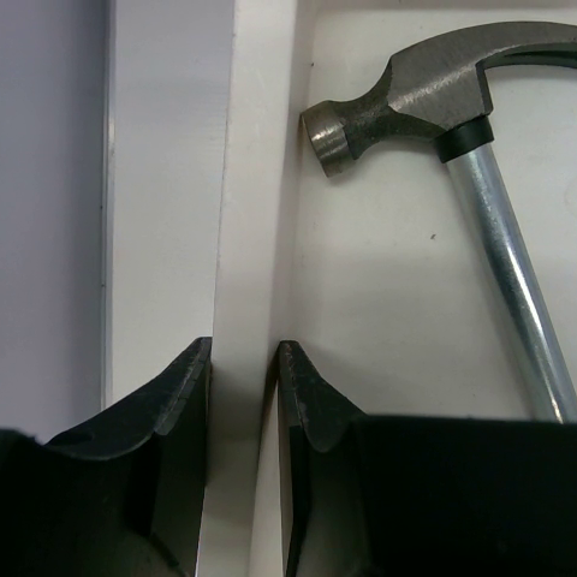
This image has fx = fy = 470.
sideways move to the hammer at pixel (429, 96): right by 48 millimetres
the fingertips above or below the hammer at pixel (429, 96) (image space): below
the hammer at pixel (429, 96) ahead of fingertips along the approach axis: 32 millimetres
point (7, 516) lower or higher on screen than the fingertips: lower
